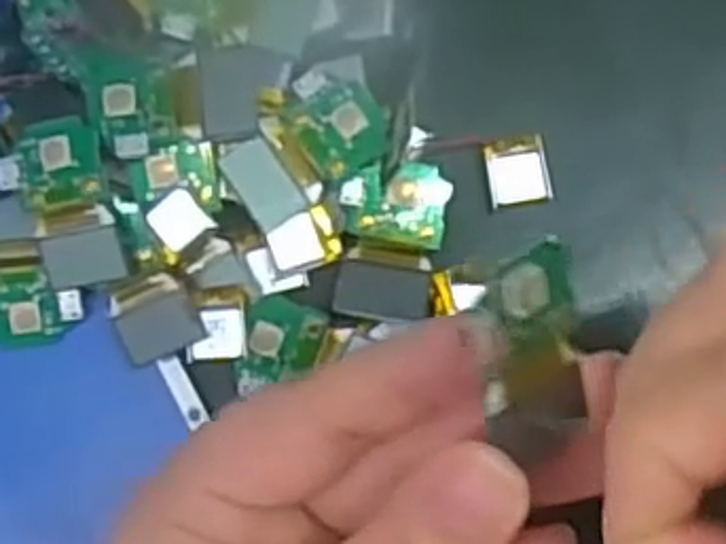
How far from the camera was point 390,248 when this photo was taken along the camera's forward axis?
301mm

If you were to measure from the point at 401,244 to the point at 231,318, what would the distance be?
4.4cm

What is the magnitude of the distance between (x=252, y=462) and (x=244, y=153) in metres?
0.093

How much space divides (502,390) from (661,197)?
11.9 cm

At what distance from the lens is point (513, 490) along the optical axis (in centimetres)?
20.2

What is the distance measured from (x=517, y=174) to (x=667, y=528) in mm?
126

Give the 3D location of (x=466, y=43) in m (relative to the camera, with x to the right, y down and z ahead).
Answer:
(0.025, -0.056, 0.312)

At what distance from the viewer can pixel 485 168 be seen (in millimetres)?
304

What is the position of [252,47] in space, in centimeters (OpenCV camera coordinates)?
(-2.6, -5.3, 30.2)

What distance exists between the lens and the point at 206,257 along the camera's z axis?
30.0 centimetres

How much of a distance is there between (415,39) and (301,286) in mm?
67

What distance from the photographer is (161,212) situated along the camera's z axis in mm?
291

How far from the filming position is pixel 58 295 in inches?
11.77

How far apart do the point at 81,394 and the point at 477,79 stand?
122 millimetres

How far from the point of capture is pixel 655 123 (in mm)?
307

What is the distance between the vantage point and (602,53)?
0.311 meters

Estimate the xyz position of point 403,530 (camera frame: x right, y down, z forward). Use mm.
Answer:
(7, 42, 207)

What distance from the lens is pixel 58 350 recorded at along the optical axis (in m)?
0.304
